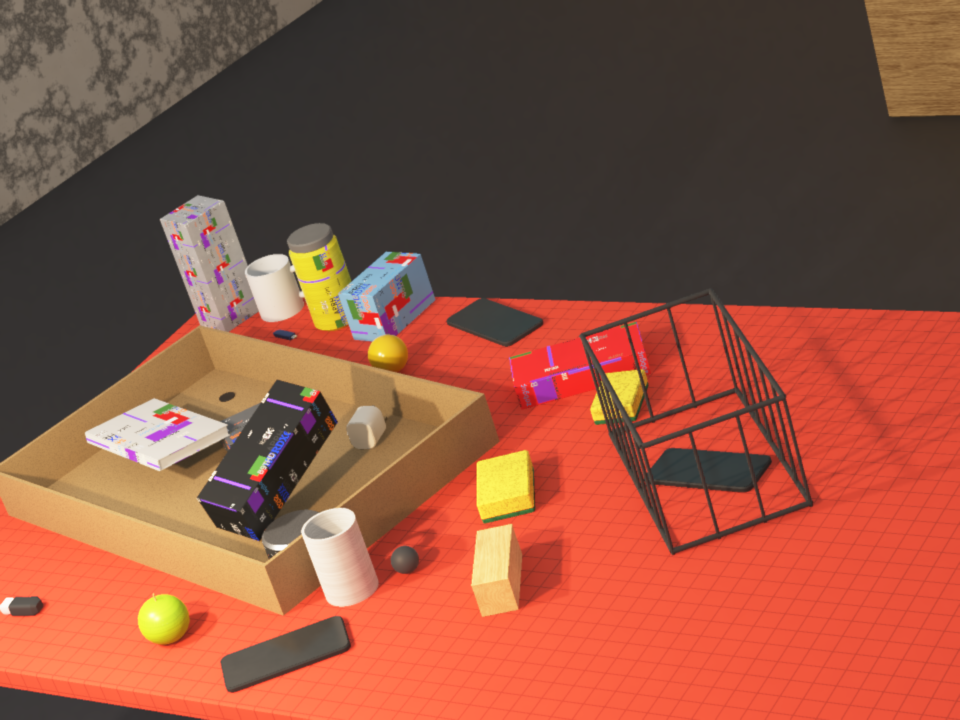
Give me the width of the box near (267, 459), please.
(a) 0.21 metres
(b) 0.10 metres
(c) 0.04 metres
Answer: (b) 0.10 metres
The jar near (320, 274), length end to end?
(a) 0.41 metres
(b) 0.26 metres
(c) 0.65 metres
(d) 0.16 metres
Answer: (d) 0.16 metres
Measure the width of the jar near (320, 274) from the image.
(a) 0.07 metres
(b) 0.10 metres
Answer: (a) 0.07 metres
what length is the box near (267, 459)
(a) 0.13 metres
(b) 0.21 metres
Answer: (b) 0.21 metres
